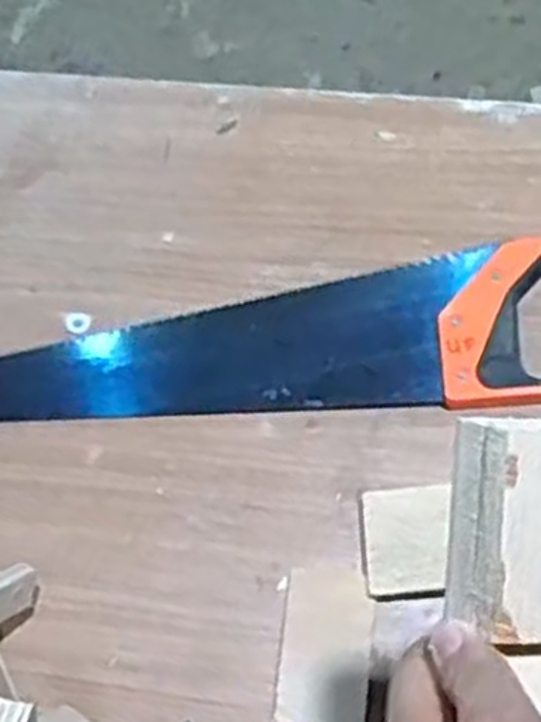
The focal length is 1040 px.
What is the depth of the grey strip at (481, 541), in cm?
27.3
